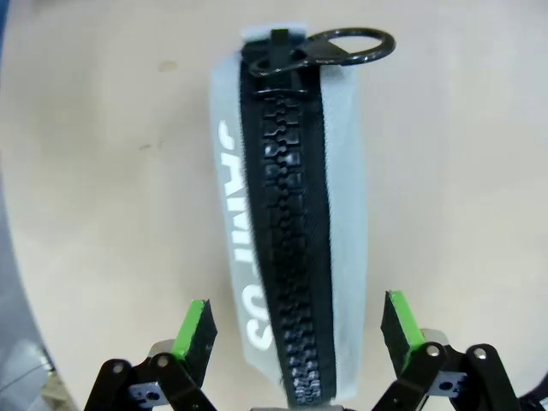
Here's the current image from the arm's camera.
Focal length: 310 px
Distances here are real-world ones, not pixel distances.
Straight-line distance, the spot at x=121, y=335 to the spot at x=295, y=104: 24.3cm.
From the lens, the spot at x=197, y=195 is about 21.0cm away.
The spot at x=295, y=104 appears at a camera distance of 11.1cm.
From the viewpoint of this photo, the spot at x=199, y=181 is 20.8cm away.
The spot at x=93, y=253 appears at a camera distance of 22.1cm.
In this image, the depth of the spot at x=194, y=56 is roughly 19.0cm.
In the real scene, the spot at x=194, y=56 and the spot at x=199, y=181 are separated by 8.8cm, point to point.
